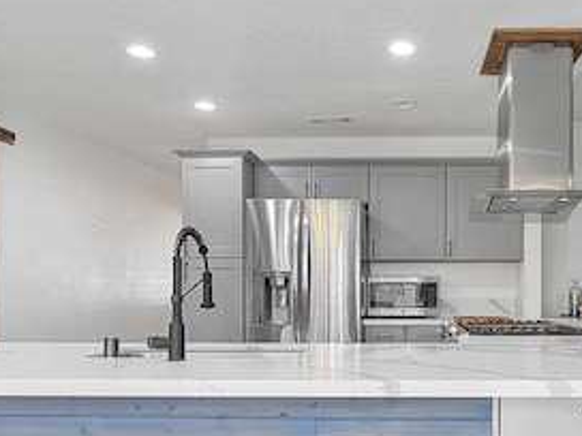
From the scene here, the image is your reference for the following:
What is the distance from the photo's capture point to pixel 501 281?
18.6 feet

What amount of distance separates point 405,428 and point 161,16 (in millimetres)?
2231

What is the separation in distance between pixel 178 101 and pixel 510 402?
140 inches

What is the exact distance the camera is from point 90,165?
21.7ft

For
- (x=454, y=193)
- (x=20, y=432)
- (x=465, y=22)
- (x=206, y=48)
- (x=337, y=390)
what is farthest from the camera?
(x=454, y=193)

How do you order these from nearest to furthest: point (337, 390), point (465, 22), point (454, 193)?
point (337, 390)
point (465, 22)
point (454, 193)

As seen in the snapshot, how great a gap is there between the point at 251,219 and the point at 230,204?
7.3 inches

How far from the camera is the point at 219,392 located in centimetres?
175

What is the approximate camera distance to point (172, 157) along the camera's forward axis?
7.31 meters

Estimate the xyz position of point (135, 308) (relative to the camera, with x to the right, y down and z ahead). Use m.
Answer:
(-1.52, 0.93, 7.63)

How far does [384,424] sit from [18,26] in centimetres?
269

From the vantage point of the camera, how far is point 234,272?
5311 millimetres

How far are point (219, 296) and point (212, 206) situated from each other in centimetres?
64

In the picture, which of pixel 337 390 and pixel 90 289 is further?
pixel 90 289

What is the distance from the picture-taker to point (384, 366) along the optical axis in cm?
196

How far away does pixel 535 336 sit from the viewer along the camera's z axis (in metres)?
3.22

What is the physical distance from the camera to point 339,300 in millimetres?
5176

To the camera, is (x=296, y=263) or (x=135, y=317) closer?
(x=296, y=263)

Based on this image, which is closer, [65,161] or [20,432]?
[20,432]

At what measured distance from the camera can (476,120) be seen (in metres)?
5.05

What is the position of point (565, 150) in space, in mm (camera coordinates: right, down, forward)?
(1231, -304, 3199)

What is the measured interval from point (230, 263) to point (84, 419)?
3243 mm

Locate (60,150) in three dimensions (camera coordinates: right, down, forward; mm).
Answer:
(-1741, -495, 6121)
